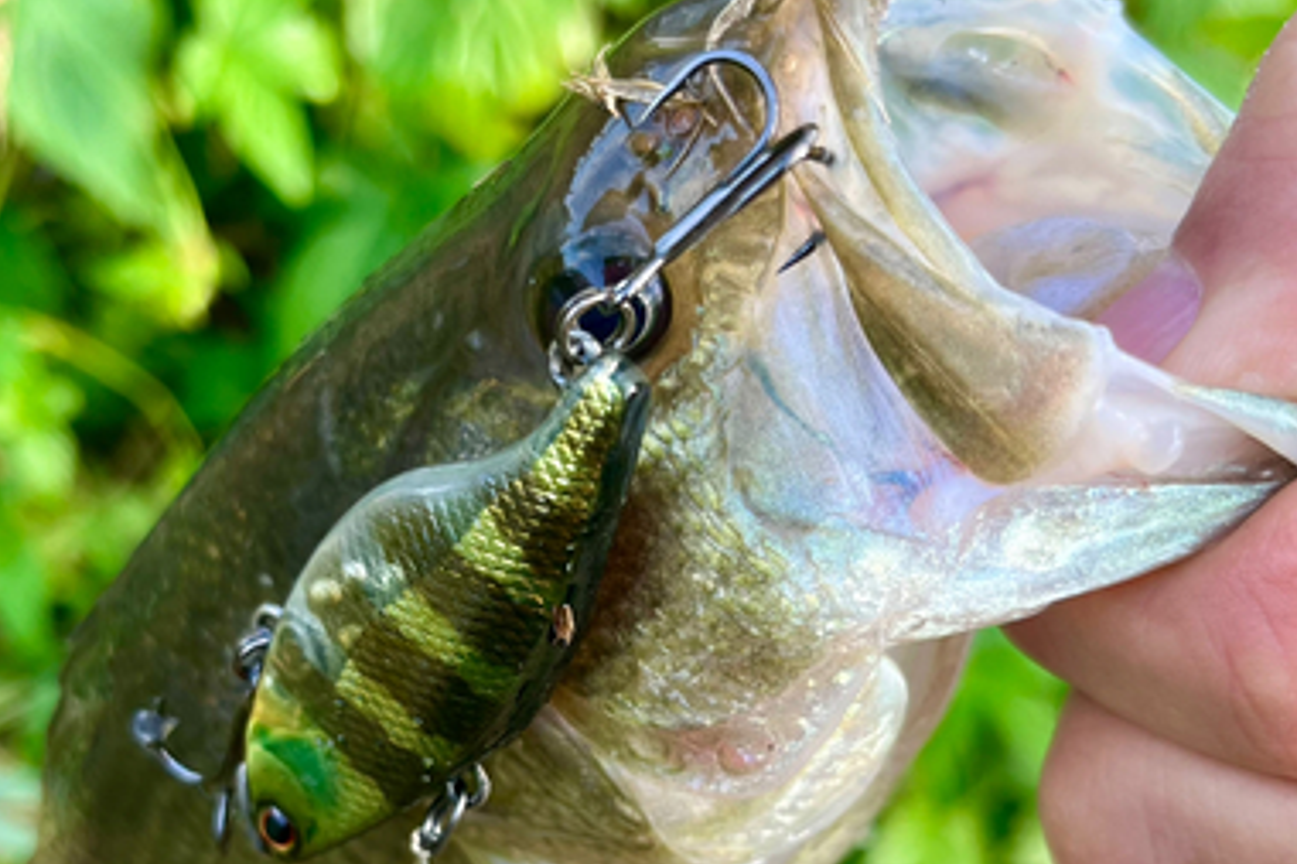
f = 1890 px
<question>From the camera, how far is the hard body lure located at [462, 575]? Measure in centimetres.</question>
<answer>Its depth is about 14.6 centimetres.</answer>
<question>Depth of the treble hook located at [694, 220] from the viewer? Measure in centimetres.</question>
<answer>Approximately 14.2 centimetres.</answer>
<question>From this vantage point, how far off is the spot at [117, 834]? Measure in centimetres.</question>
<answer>It's roughly 20.8 centimetres from the lens.</answer>
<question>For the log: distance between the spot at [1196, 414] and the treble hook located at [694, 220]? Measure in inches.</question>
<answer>Somewhere around 1.6 inches.</answer>
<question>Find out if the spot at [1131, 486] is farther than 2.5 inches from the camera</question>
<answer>yes</answer>
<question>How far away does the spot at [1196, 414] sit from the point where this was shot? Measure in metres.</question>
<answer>I'd estimate 0.144 metres.</answer>
